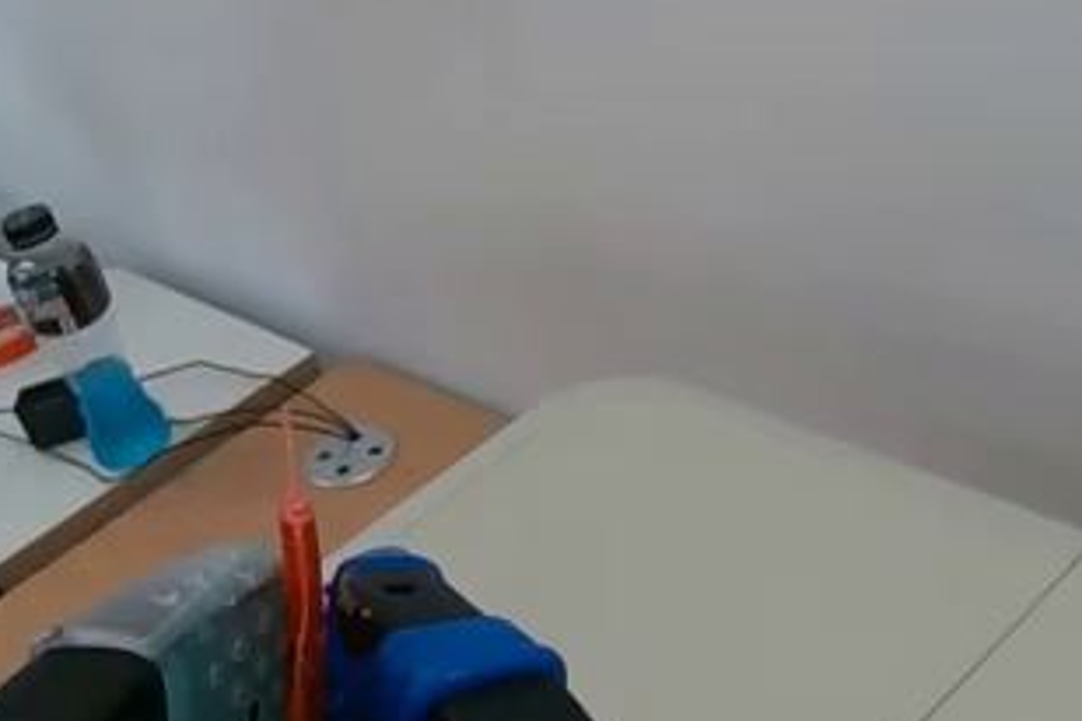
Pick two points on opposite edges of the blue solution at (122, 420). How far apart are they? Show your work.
Actual span ≈ 9.5 cm
Edge pixels: (93, 361), (145, 465)
Span in the image = √((145 - 93)² + (465 - 361)²) = 116 px
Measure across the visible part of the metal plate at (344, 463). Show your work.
Actual span ≈ 7.3 cm
Edge pixels: (306, 471), (394, 447)
Span in the image = √((394 - 306)² + (471 - 447)²) = 91 px
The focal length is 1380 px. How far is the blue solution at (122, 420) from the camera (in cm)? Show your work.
Depth = focal length × actual span / span in the image = 1380 × 9.5 / 116 = 113.0 cm
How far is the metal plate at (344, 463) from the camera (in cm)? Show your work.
Depth = focal length × actual span / span in the image = 1380 × 7.3 / 91 = 110.7 cm
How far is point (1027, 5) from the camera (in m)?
0.579
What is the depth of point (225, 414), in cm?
118.6
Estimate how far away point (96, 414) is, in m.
1.145
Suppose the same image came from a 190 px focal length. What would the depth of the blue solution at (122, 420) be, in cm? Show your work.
Depth = focal length × actual span / span in the image = 190 × 9.5 / 116 = 15.6 cm
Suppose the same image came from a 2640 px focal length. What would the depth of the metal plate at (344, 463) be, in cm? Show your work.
Depth = focal length × actual span / span in the image = 2640 × 7.3 / 91 = 211.8 cm
